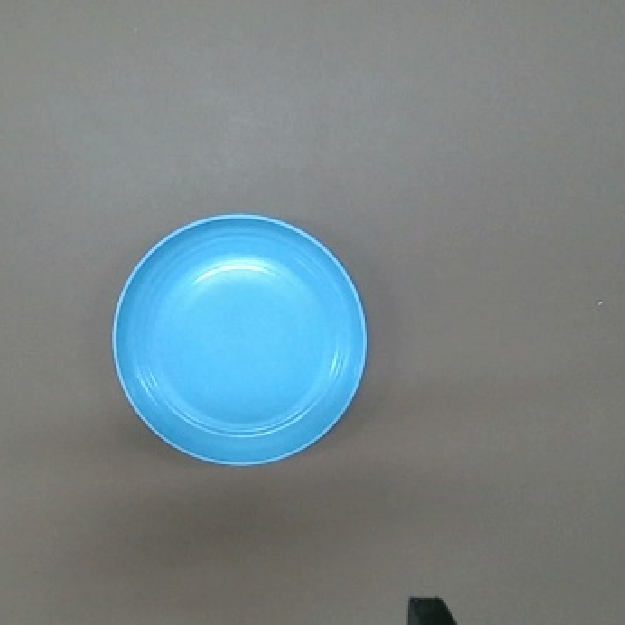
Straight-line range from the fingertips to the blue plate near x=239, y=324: 40.2 cm.
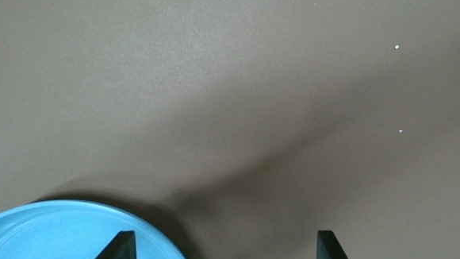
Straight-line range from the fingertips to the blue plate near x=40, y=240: 16.1 cm.
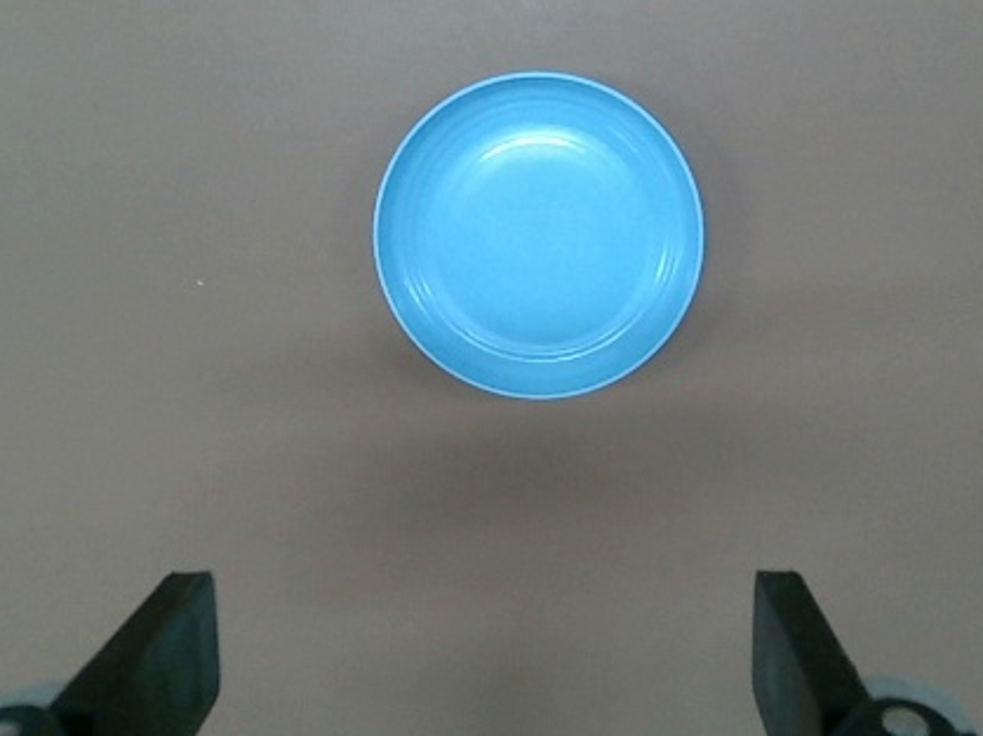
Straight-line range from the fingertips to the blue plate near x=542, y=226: 40.2 cm.
